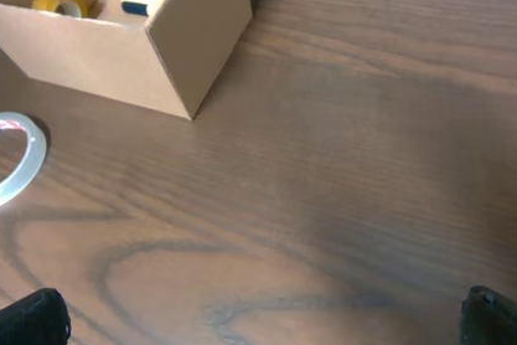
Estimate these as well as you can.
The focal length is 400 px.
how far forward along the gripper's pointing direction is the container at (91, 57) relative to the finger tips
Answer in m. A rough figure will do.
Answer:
0.25
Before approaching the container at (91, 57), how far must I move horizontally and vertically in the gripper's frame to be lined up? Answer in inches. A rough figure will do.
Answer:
left by 5 and up by 1
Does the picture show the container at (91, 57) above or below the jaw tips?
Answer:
above
